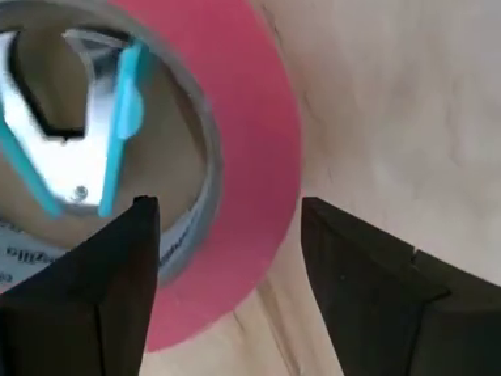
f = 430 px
1. Which way and how far, on each of its three axes, should the hand travel to reach the blue stapler remover seen at (58, 163)? I need it in cm. Round it. Use a full sentence.
Measured from the fingertips in the gripper frame, the blue stapler remover seen at (58, 163) lies 5 cm left, 1 cm up and 1 cm forward.
